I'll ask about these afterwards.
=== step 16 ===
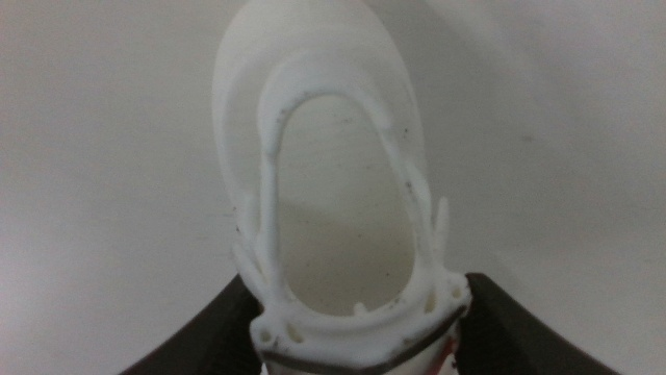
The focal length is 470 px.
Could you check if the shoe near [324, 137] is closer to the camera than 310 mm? yes
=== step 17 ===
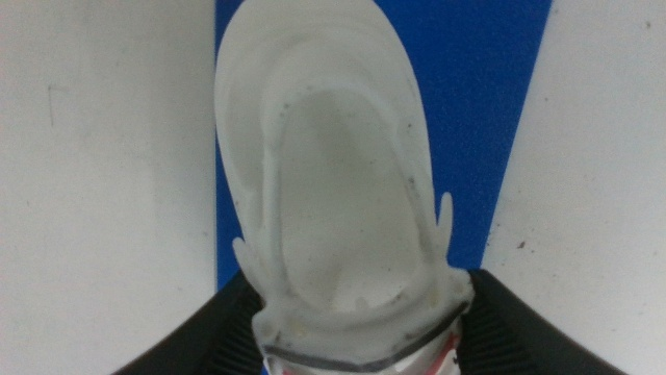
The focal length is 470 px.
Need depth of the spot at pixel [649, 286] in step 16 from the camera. 165 mm.
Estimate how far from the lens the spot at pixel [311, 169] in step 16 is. It's about 131 mm away.
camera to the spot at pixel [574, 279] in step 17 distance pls 175 mm.
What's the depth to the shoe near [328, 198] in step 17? It's 159 mm away.
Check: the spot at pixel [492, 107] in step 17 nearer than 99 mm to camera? no
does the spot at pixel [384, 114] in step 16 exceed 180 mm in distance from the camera no
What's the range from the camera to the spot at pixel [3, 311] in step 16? Roughly 145 mm.
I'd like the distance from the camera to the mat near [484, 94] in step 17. About 155 mm from the camera.
